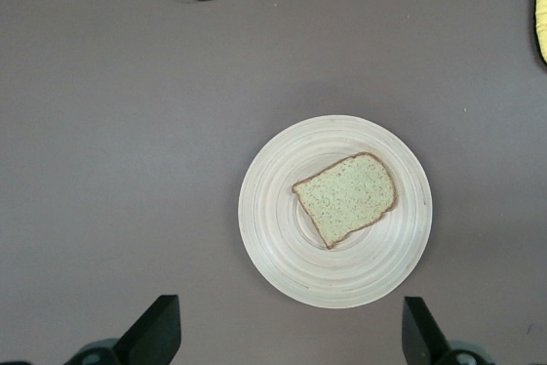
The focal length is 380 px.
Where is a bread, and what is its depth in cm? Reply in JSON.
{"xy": [347, 196], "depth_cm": 59.2}
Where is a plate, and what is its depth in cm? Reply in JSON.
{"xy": [352, 274], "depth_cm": 60.1}
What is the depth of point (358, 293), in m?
0.592
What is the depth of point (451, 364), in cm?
10.3
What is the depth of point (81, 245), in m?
0.635
